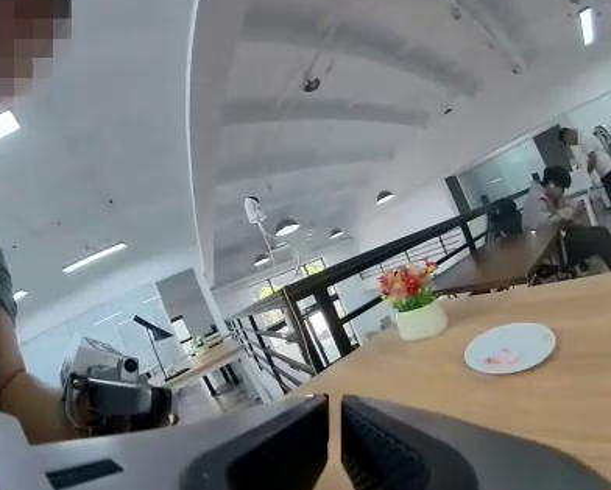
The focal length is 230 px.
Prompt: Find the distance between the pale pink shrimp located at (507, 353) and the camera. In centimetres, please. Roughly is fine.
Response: 27cm

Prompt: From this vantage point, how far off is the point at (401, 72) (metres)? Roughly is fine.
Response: 3.50m

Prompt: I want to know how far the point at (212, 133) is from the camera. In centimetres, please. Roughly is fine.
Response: 153cm

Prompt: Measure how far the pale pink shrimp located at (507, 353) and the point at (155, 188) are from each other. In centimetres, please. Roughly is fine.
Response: 506cm

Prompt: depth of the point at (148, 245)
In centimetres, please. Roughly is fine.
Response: 485cm

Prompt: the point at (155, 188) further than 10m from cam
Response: No

